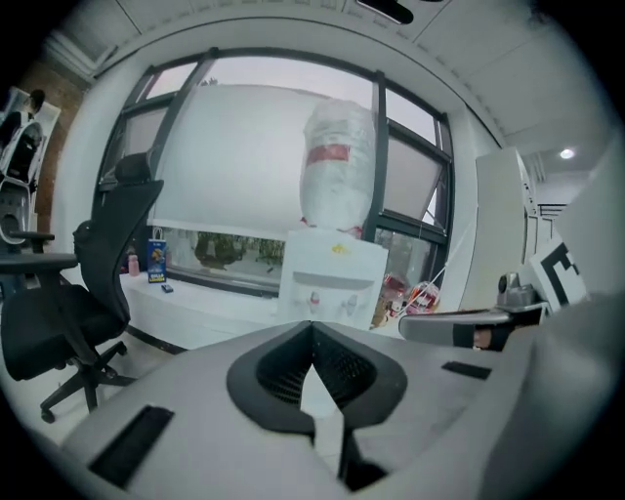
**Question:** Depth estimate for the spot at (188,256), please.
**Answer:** Close to 943 millimeters.

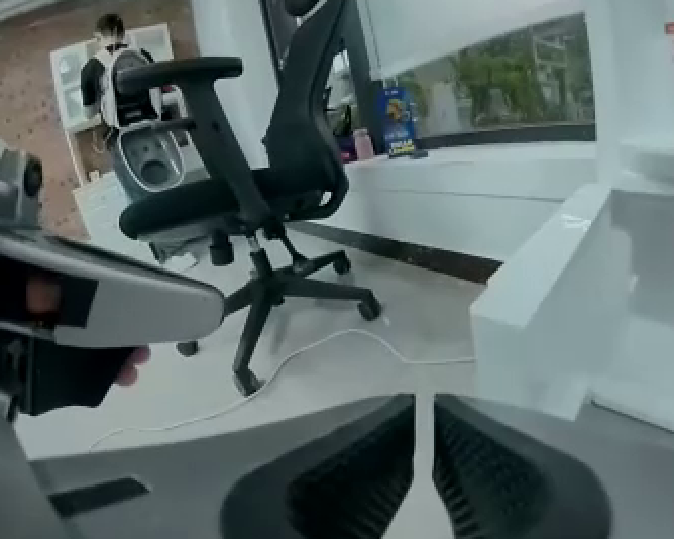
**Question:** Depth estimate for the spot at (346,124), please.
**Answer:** Close to 1580 millimeters.

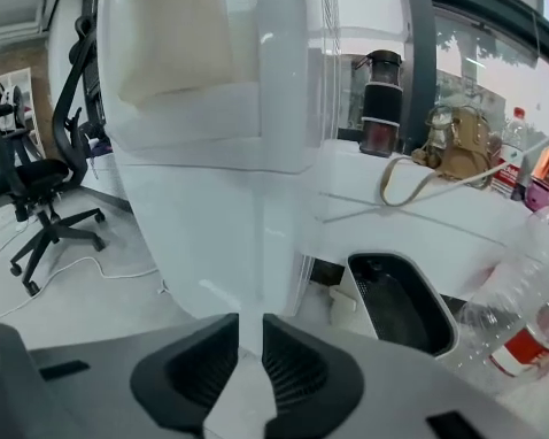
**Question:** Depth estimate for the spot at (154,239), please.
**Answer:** Close to 263 millimeters.

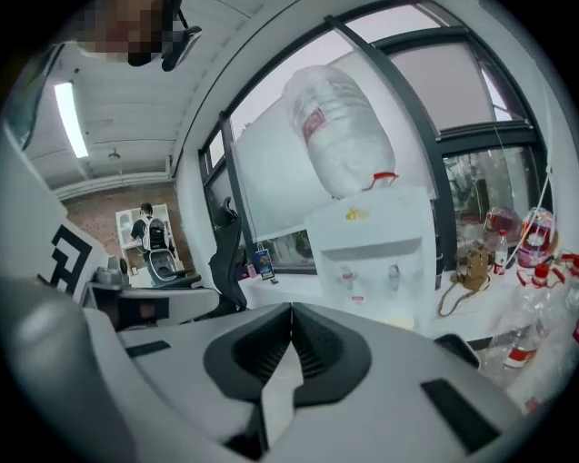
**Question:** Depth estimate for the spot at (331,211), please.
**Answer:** Close to 322 millimeters.

